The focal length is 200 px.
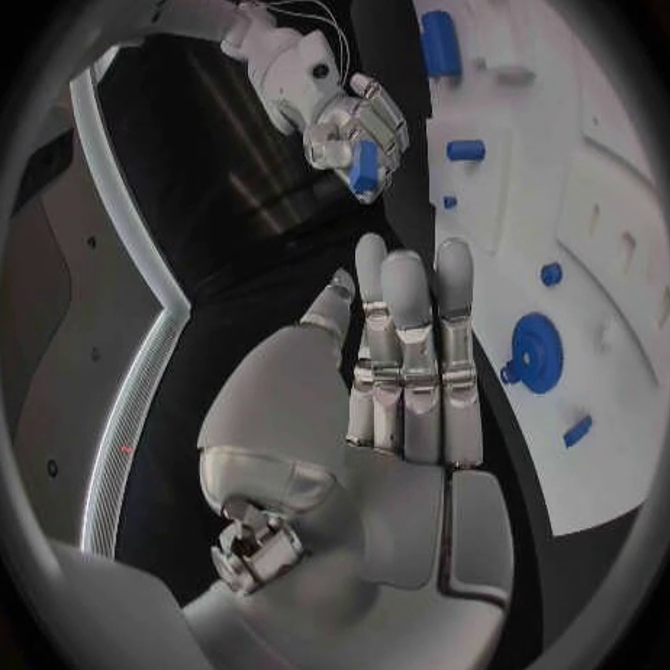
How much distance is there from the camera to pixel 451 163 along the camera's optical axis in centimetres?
17.8

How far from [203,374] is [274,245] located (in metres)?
0.823

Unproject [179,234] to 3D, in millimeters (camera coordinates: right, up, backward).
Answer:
(-1152, 587, -1101)

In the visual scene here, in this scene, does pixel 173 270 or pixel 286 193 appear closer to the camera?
pixel 286 193

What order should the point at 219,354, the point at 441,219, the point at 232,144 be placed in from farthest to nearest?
the point at 219,354 > the point at 232,144 > the point at 441,219

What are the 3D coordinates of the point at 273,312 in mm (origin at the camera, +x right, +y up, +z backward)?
(-361, 105, -1106)

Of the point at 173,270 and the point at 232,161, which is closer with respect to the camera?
the point at 232,161

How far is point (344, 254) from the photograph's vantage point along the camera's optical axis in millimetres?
1179

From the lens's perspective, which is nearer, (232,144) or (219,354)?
(232,144)

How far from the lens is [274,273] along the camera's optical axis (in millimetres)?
1347

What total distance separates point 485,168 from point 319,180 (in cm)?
106.6

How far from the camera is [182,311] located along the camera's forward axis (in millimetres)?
1442

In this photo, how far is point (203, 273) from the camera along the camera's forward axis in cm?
136.1

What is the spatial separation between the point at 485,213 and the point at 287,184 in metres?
1.126

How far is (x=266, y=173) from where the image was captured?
3.086ft

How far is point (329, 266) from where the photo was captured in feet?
3.807

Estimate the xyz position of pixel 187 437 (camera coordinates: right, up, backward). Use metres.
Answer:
(-0.786, -0.438, -0.820)

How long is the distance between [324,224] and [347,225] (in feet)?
0.489

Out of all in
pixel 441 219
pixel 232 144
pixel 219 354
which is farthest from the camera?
pixel 219 354

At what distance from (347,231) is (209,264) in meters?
1.076

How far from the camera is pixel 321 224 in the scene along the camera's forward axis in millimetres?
1173

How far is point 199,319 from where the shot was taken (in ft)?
4.674

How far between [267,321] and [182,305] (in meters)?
1.059
